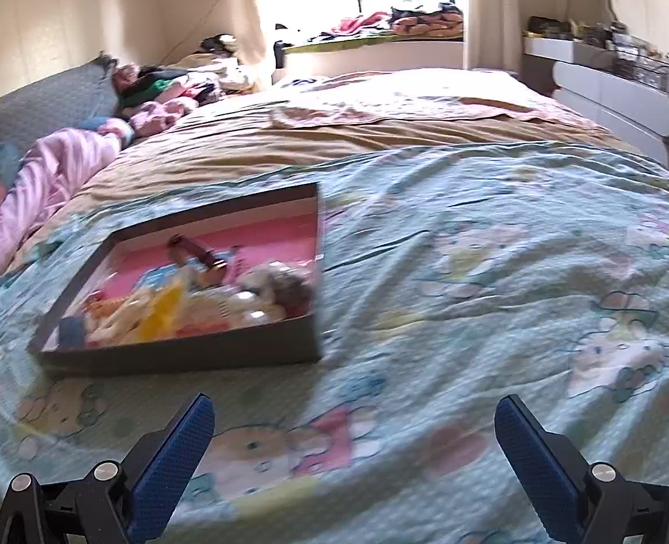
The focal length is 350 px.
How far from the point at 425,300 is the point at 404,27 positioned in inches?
111.01

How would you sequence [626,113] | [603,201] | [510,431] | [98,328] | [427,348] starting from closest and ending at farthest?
[510,431] < [427,348] < [98,328] < [603,201] < [626,113]

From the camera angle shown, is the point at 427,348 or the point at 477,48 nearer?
the point at 427,348

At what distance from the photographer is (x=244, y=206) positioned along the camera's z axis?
40.8cm

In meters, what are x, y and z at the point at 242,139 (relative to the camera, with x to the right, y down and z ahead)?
(-0.232, -0.334, 0.811)

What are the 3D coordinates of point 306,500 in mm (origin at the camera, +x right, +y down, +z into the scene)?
(-16, 111, 145)

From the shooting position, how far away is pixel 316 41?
2412 millimetres

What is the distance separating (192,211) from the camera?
1.350ft

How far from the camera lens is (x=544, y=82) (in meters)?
1.836

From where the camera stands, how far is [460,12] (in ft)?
6.724

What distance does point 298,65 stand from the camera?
2495 millimetres

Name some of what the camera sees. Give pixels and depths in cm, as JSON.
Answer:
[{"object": "cartoon-cat sheet", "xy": [528, 280], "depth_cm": 24.8}]

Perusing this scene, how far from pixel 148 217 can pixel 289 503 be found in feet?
1.704

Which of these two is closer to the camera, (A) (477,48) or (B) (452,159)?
(B) (452,159)

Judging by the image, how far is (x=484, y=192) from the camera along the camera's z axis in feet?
1.226

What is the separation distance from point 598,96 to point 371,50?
1752mm

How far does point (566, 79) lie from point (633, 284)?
6.800 feet

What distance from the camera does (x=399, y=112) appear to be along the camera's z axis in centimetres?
73.8
